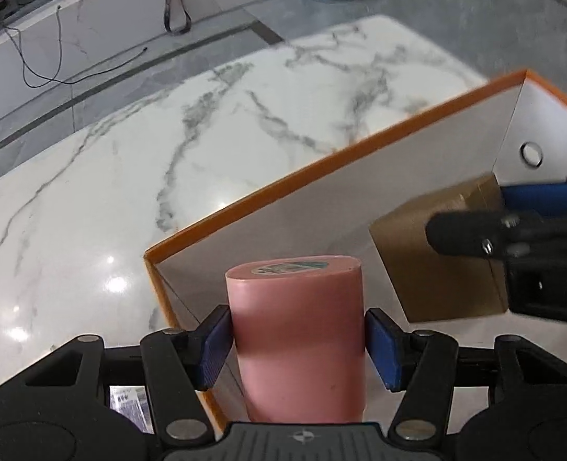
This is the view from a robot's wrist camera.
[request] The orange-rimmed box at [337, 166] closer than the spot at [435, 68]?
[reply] Yes.
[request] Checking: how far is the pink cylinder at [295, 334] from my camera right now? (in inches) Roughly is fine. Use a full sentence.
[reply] In this image, the depth of the pink cylinder at [295, 334] is roughly 5 in.
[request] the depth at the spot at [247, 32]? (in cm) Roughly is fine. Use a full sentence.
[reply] The range from the camera to the spot at [247, 32] is 138 cm.
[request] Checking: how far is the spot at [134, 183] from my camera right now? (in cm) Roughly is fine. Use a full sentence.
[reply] The spot at [134, 183] appears at a camera distance of 38 cm.
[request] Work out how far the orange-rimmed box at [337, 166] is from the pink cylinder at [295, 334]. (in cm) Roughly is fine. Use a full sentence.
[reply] The orange-rimmed box at [337, 166] and the pink cylinder at [295, 334] are 11 cm apart.
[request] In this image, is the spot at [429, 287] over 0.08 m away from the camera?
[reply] Yes.
